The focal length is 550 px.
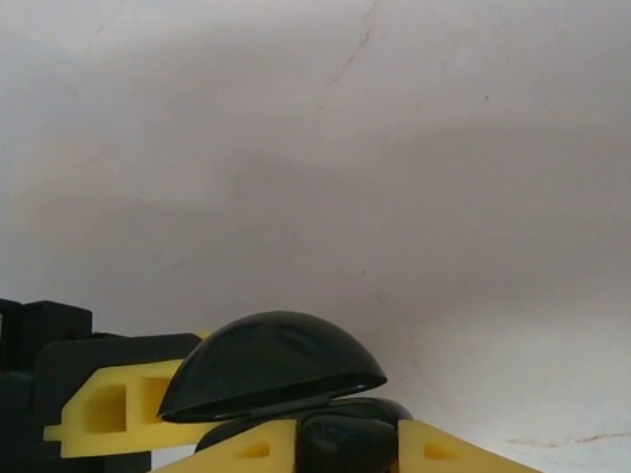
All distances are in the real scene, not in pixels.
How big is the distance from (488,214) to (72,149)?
255mm

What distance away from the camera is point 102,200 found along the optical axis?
30.6 cm

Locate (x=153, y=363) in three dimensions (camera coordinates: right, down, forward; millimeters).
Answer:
(-38, 29, 128)

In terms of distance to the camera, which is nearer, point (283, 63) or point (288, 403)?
point (288, 403)

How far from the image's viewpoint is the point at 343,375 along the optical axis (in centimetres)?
9.8

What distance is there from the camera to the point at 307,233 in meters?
0.220

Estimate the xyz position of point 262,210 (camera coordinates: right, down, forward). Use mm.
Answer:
(-22, -11, 235)

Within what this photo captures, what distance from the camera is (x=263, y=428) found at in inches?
3.39

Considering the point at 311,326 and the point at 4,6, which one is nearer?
the point at 311,326

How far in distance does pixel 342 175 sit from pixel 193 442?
0.390 feet

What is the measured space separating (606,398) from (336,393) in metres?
0.095

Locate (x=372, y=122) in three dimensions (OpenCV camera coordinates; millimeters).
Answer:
(22, -42, 205)

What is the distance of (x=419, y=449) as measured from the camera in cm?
7.8

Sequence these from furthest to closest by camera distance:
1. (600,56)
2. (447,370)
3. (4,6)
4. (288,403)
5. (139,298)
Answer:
1. (4,6)
2. (139,298)
3. (447,370)
4. (600,56)
5. (288,403)

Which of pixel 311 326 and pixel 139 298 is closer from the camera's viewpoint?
pixel 311 326

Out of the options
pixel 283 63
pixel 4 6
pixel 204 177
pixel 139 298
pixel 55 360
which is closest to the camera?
pixel 55 360

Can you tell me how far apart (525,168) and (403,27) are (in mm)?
71

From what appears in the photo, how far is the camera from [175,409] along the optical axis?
106mm

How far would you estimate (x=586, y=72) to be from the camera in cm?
16.1

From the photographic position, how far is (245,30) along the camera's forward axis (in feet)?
0.820

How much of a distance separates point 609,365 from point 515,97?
8.7 centimetres

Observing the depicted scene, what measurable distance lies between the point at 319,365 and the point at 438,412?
9.7 cm

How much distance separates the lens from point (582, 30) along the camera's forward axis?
163 mm
